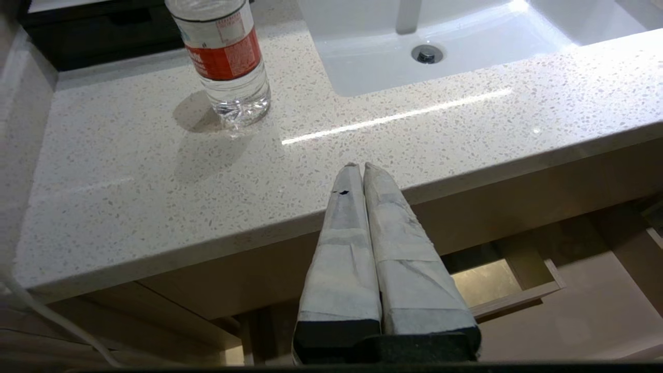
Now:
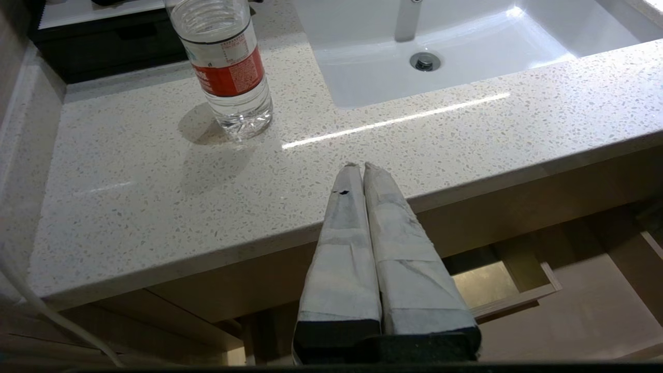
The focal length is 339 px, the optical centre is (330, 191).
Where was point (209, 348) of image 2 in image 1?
[206, 347]
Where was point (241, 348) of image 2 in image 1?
[239, 347]
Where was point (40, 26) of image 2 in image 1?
[30, 9]
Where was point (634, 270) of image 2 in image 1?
[639, 267]
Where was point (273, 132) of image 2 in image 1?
[271, 120]
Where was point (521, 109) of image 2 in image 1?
[528, 97]
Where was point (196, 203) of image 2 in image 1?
[190, 192]
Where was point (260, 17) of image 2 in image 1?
[259, 5]
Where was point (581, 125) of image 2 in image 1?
[590, 112]
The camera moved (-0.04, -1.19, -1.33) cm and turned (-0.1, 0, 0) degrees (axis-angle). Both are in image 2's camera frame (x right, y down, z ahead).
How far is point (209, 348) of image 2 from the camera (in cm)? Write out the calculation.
Same point in image 1: (206, 347)
Lens distortion: small
Corrected for the turn = (206, 347) rotated by (0.1, 0, 0) degrees = (206, 346)
Disparity in x = 206 − 209 = -3 px, too small to triangulate
Depth ≈ 74.5 cm
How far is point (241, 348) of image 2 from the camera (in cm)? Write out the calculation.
Same point in image 1: (239, 347)
Lens distortion: small
Corrected for the turn = (239, 347) rotated by (0.1, 0, 0) degrees = (239, 346)
Disparity in x = 239 − 241 = -2 px, too small to triangulate
Depth ≈ 87.4 cm
